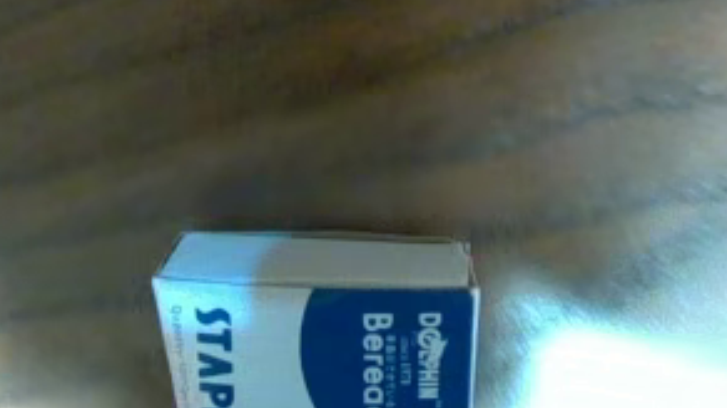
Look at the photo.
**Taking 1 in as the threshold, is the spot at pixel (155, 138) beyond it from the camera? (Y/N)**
Y.

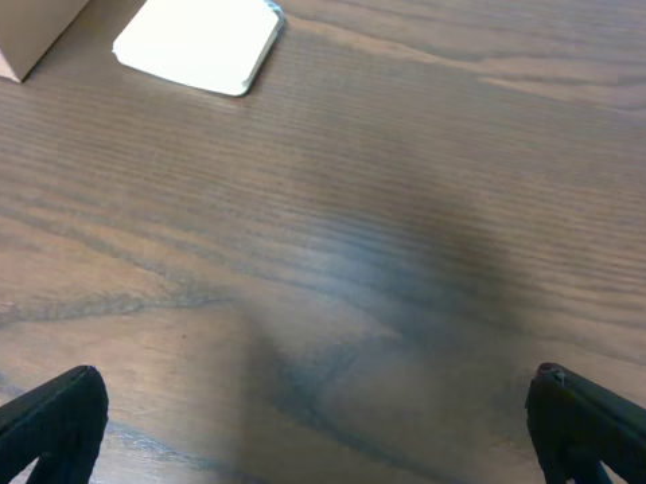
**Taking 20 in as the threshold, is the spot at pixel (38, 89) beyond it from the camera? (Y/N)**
N.

